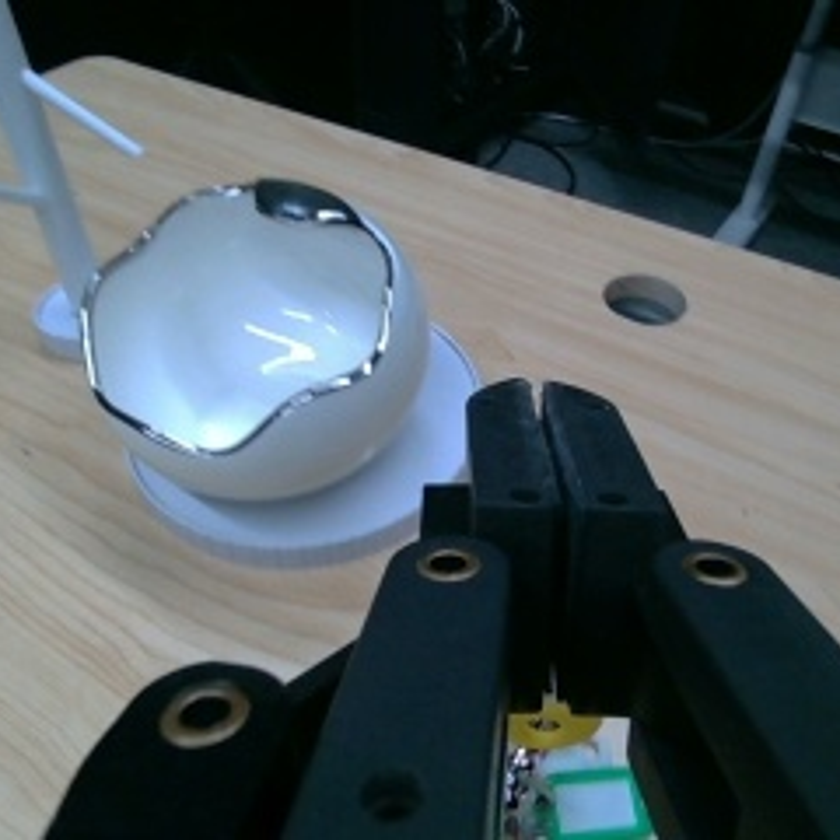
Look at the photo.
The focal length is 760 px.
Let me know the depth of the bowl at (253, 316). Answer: 35.5 cm.
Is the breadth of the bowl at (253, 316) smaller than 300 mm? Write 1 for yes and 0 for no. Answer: 1
